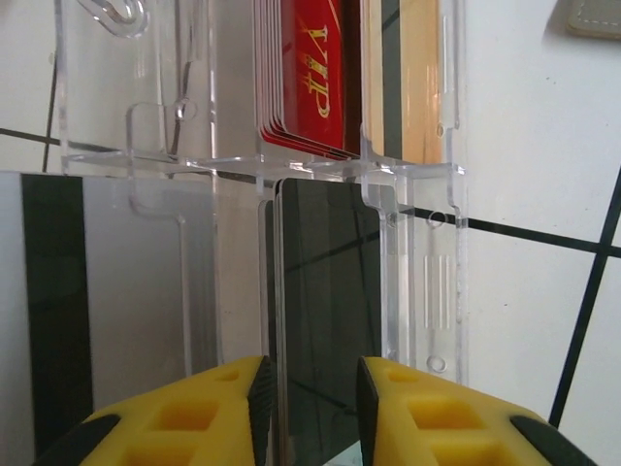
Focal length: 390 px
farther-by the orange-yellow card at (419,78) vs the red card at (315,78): 2.4 centimeters
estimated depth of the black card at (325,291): 11.4 centimeters
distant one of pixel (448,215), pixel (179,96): pixel (179,96)
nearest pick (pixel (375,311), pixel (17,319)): pixel (17,319)
